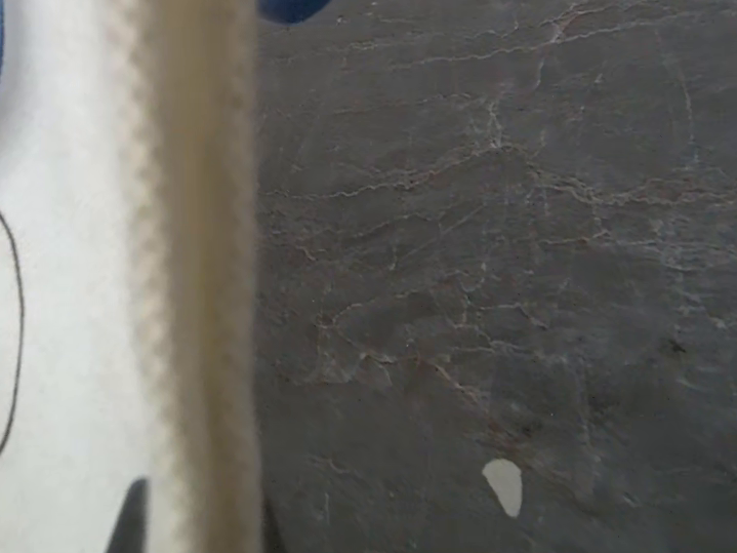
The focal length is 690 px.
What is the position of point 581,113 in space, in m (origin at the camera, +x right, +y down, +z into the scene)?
(0.065, -0.050, 0.241)

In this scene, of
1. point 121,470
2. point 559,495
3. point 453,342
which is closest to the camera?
point 121,470

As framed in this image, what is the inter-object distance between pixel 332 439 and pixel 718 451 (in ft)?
0.298

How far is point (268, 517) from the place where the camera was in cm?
9.0

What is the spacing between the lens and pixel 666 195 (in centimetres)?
22.2

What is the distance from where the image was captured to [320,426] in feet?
0.721

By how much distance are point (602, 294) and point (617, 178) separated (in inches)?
1.41

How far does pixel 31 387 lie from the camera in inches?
4.33

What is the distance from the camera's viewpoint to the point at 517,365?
0.212m

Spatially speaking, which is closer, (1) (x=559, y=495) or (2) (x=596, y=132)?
(1) (x=559, y=495)

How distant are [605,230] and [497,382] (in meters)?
0.051

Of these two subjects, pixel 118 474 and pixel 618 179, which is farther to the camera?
pixel 618 179

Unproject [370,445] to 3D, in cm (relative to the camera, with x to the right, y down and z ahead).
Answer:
(-0.2, 4.3, 21.3)

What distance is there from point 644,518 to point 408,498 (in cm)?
5.2

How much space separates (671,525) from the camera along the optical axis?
18.8 cm

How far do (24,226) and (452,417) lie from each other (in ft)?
0.447

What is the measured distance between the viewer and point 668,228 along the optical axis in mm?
218

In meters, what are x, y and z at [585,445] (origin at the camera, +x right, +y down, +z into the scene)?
(0.049, 0.036, 0.199)

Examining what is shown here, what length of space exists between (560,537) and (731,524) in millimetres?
34

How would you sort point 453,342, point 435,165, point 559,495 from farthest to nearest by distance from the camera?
point 435,165 > point 453,342 > point 559,495

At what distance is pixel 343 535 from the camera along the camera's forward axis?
0.205m

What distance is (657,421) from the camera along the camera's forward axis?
0.198 metres

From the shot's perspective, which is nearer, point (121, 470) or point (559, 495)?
point (121, 470)
